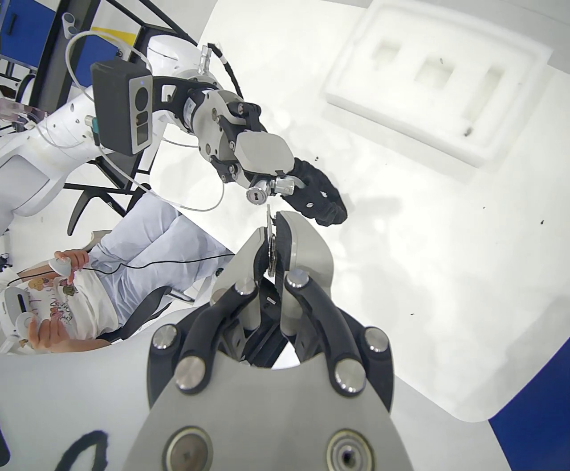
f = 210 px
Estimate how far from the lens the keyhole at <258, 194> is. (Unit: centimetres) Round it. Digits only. 18
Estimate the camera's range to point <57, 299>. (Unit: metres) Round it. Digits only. 0.64
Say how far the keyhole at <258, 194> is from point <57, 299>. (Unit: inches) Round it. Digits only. 35
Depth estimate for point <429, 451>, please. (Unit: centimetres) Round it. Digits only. 88
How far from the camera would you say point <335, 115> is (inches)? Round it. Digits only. 17
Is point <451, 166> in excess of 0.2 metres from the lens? Yes
